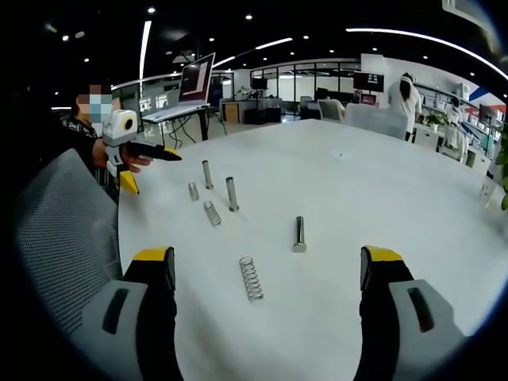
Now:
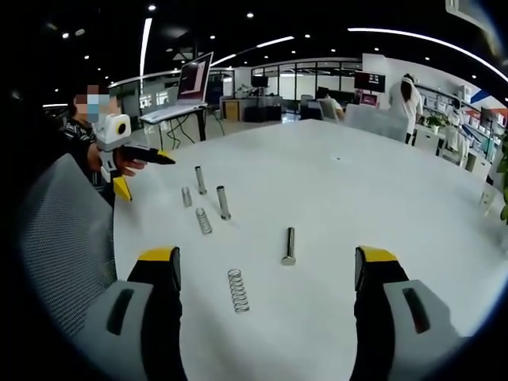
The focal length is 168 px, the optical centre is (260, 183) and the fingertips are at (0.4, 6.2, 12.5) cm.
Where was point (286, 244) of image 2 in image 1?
[296, 232]
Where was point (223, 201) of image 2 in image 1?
[232, 192]
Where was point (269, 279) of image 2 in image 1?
[281, 266]
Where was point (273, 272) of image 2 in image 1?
[284, 260]
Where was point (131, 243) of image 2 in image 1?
[136, 238]
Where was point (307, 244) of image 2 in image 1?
[315, 234]
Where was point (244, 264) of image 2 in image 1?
[255, 253]
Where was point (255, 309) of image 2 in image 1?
[267, 297]
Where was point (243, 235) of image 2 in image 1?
[252, 226]
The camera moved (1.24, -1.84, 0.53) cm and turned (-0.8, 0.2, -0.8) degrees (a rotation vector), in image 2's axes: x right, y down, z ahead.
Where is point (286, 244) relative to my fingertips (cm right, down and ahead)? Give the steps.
Same point in image 1: (296, 232)
Lens distortion: too large to triangulate
Estimated depth ~ 23.3 cm
Right of the camera ~ 3.7 cm
Down from the camera ~ 9.0 cm
From the fingertips = (right, down, depth) - fingertips = (3.7, 9.0, 23.3) - (0.4, 6.2, 12.5) = (3.3, 2.8, 10.8) cm
Between the fingers? no
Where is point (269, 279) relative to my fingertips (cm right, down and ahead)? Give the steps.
Same point in image 1: (281, 266)
Lens distortion: too large to triangulate
Estimated depth ~ 18.2 cm
Right of the camera ~ 1.1 cm
Down from the camera ~ 11.7 cm
From the fingertips = (right, down, depth) - fingertips = (1.1, 11.7, 18.2) - (0.4, 6.2, 12.5) = (0.7, 5.5, 5.7) cm
Between the fingers? no
